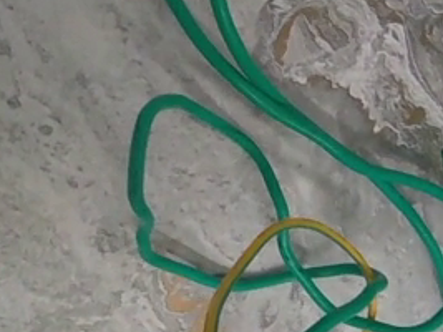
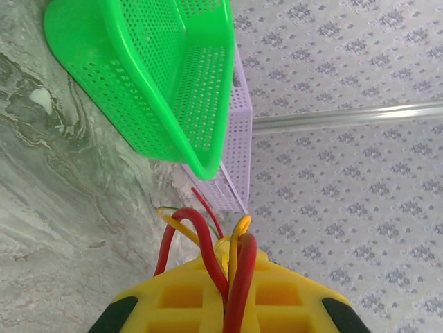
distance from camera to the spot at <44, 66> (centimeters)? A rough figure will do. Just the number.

23

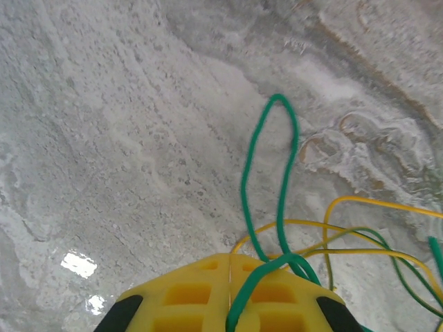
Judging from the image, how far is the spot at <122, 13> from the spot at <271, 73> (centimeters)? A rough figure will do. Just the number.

8

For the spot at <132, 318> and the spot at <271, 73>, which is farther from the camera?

spot at <271, 73>

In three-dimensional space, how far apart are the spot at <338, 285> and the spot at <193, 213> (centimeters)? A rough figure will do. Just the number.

9

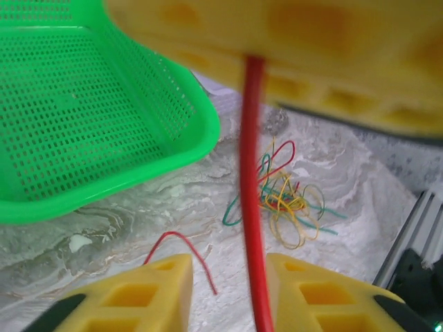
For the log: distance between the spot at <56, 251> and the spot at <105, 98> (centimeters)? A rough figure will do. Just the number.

22

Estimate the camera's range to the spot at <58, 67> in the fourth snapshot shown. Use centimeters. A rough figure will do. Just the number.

40

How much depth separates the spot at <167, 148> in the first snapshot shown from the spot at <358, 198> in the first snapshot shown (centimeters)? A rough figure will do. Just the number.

3

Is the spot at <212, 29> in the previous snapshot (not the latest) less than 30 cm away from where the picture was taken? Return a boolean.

True

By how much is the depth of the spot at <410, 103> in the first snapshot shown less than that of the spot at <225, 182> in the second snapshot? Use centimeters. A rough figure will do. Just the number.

33

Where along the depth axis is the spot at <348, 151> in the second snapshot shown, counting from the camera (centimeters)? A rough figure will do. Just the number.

83

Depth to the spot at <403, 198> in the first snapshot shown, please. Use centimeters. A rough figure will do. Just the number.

17

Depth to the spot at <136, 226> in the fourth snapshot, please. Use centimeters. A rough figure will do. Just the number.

33

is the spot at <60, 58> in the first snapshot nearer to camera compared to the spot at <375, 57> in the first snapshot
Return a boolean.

True

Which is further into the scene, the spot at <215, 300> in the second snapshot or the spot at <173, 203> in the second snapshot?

spot at <173, 203> in the second snapshot

